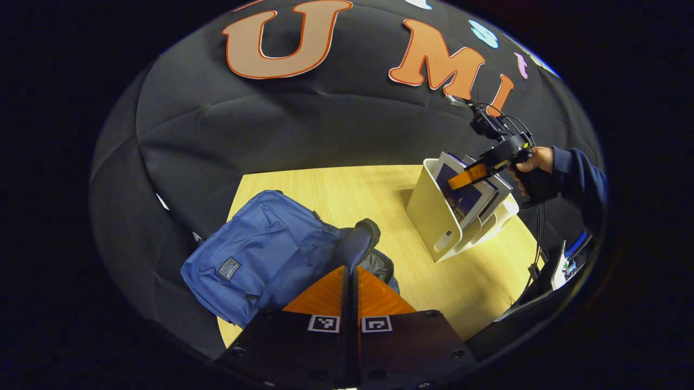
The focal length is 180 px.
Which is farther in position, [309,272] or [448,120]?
[448,120]

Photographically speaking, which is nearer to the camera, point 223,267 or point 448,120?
point 223,267

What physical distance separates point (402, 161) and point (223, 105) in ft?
2.349

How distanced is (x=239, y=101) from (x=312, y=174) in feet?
1.336

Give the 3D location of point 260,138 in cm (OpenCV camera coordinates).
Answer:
(-28.1, -23.4, 48.8)

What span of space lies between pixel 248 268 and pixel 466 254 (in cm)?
56.3

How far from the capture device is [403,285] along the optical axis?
347mm

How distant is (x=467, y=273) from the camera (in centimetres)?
35.9

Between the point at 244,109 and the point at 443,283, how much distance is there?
770mm

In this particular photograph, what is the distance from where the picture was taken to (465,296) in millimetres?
308

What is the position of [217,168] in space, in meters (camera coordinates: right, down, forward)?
(-0.487, -0.143, 0.516)

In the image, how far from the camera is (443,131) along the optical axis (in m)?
0.570

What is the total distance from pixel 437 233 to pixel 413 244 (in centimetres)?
8.2

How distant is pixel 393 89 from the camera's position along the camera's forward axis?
1.312ft

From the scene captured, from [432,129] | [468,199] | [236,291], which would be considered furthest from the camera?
[432,129]

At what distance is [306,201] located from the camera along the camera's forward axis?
537mm

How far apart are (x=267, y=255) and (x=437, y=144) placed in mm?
756

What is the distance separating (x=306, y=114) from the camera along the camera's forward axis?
448 mm

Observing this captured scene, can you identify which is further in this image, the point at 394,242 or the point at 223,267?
the point at 394,242

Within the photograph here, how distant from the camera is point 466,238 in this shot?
1.212 feet

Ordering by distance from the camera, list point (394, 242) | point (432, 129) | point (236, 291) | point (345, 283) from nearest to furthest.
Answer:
point (345, 283) → point (236, 291) → point (394, 242) → point (432, 129)

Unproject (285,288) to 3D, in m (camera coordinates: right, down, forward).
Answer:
(-0.098, 0.160, 0.235)

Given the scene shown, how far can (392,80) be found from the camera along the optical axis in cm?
37.3
